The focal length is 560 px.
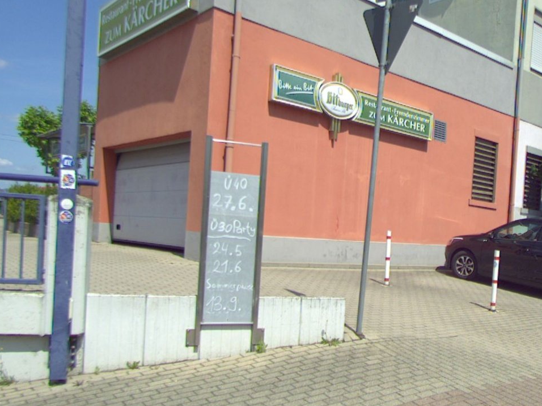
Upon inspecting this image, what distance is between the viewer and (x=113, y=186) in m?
13.8

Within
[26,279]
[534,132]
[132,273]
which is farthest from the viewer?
[534,132]

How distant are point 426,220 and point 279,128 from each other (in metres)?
4.34

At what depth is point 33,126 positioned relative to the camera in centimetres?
2684

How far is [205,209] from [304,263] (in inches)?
197

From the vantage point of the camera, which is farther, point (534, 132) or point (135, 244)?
point (534, 132)

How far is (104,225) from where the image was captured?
13.7 m

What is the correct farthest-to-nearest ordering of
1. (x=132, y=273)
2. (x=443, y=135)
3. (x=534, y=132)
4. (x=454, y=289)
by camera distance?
(x=534, y=132), (x=443, y=135), (x=454, y=289), (x=132, y=273)

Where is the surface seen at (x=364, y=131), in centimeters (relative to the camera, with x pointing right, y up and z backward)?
(191, 141, -1140)

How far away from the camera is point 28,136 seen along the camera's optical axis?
2697 centimetres

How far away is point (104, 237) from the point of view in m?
13.7

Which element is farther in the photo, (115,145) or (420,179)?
(115,145)

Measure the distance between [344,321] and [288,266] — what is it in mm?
3563

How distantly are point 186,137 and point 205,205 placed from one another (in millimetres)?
5359

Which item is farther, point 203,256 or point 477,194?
point 477,194

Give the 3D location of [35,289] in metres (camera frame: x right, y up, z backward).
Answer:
(-2.01, -0.74, -5.27)

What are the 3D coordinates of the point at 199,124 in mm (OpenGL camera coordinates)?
(-1138, 1242, -9781)

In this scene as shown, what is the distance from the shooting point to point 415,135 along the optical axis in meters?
12.2

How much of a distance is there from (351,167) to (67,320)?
722 cm

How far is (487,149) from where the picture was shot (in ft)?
45.3

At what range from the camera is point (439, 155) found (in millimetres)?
12701

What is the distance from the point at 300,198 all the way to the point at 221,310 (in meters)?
5.27

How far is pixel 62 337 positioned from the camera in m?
4.95
